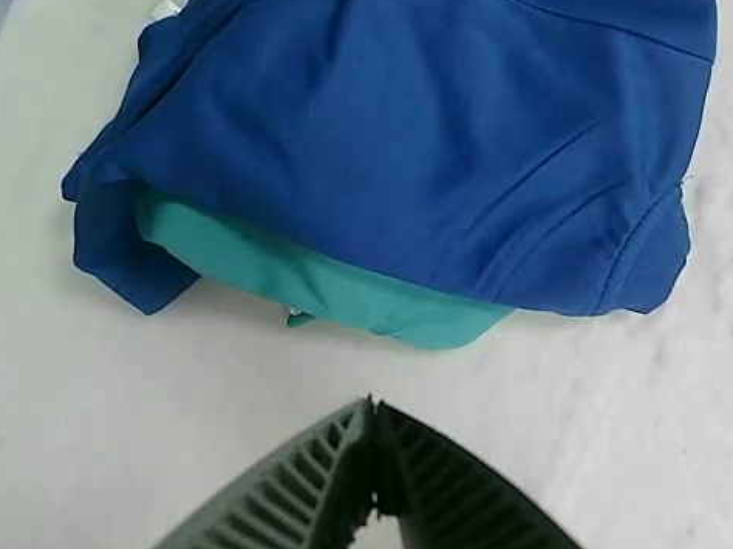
Input: Give the depth of pixel (170,82) relative to the camera.
1) 28 cm 2) 47 cm
Output: 1
Input: depth of the blue shirt at (429,107)
1) 14 cm 2) 26 cm 3) 8 cm
Output: 2
Input: How far away from the viewer does pixel (113,466) sit?
1) 33 cm 2) 47 cm 3) 67 cm
Output: 1
Input: What is the depth value of pixel (712,415)?
1) 53 cm 2) 13 cm 3) 109 cm 4) 26 cm
Output: 4
Input: Is pixel (542,529) in excess of 20 cm from the lens?
1) No 2) Yes
Output: 1
